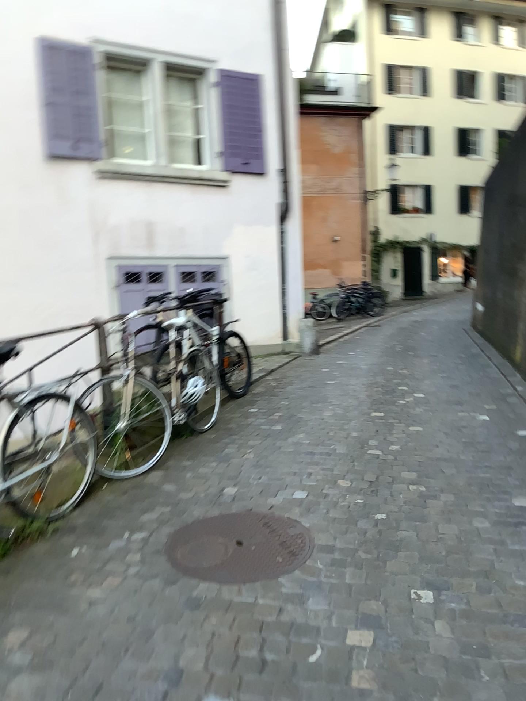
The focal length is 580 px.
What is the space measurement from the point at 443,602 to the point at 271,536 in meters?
0.91

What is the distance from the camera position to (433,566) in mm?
2535

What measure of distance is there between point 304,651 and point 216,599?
1.57 ft

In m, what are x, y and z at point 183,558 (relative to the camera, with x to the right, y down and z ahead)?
(-0.36, 1.01, 2.71)

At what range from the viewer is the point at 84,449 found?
11.2ft

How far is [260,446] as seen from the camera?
14.2 feet

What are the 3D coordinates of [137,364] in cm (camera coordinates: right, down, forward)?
(-97, 17, 453)

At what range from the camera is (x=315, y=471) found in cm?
374

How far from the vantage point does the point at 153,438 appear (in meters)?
4.42

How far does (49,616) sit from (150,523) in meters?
0.84

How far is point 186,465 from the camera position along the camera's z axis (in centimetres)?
399

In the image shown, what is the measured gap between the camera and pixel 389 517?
9.91 ft

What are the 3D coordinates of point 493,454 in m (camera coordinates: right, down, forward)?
(1.52, 0.73, 3.82)

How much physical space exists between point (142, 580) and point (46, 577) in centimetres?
44

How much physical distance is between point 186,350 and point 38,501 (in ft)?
6.27

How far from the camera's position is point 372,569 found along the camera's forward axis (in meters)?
2.54

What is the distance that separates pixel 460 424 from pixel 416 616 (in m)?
2.51

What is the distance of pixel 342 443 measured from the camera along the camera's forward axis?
13.9 ft
